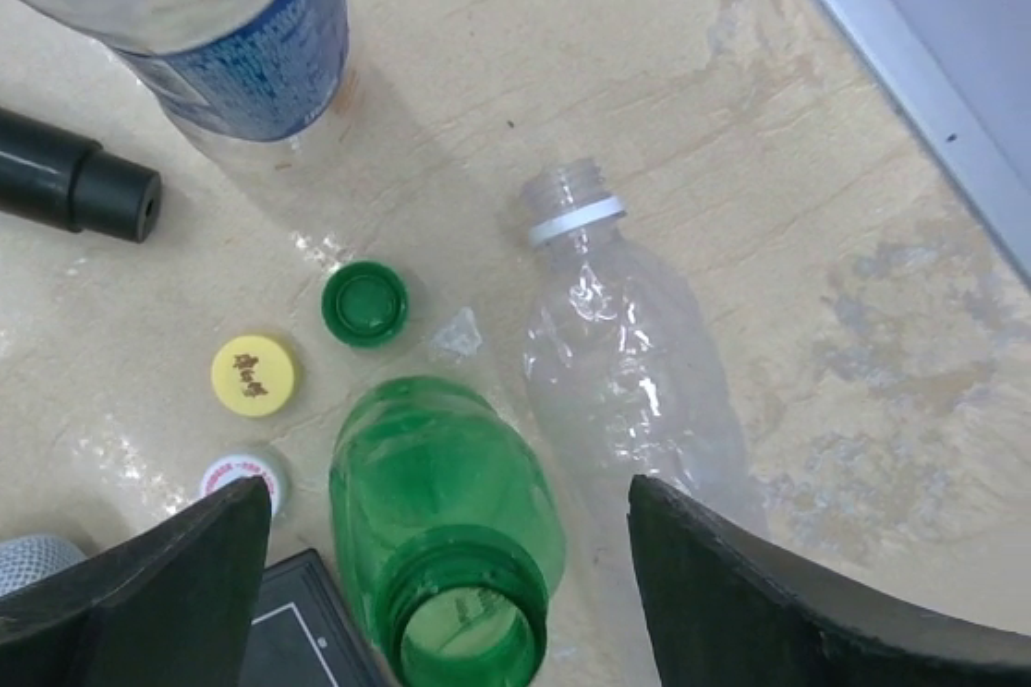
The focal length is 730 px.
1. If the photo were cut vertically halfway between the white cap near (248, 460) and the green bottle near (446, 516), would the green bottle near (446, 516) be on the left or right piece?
right
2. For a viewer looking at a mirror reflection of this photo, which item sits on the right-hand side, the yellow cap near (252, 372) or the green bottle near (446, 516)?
the yellow cap
